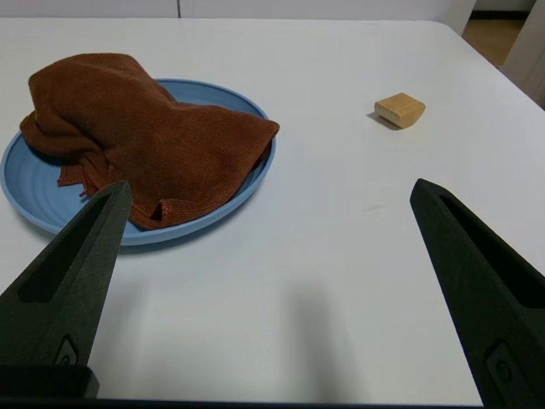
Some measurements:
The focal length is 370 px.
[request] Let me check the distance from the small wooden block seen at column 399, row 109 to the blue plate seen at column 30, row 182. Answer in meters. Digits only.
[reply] 0.31
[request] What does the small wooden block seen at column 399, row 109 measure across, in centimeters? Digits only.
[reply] 4
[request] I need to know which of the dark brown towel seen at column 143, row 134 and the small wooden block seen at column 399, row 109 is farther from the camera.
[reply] small wooden block
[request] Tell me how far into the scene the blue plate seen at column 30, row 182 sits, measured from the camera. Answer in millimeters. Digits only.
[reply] 267
